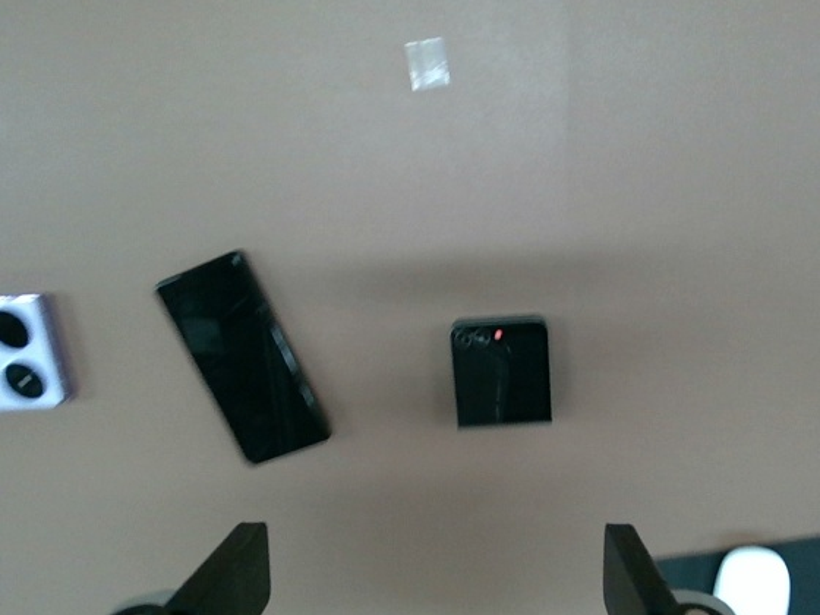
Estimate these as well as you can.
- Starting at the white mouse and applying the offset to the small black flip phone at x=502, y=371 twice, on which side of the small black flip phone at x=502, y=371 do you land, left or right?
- Left.
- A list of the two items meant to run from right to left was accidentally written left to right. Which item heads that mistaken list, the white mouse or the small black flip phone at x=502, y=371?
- The small black flip phone.
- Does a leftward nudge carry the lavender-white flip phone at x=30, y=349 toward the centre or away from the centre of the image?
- Away from the centre.
